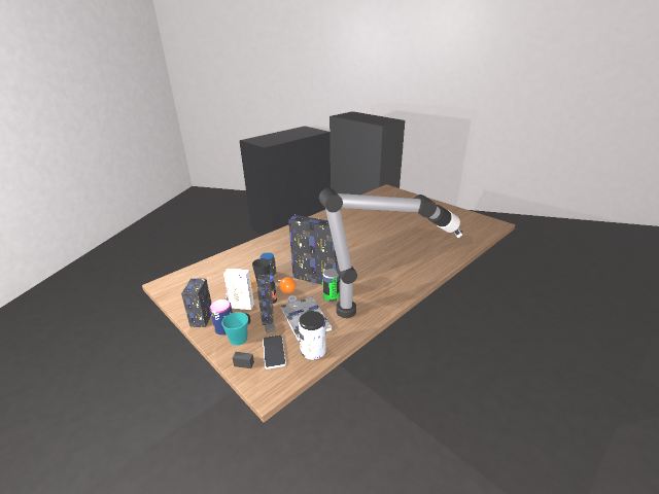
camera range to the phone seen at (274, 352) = 1.27m
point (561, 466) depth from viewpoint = 1.83m
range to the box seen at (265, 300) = 1.35m
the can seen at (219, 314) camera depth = 1.31m
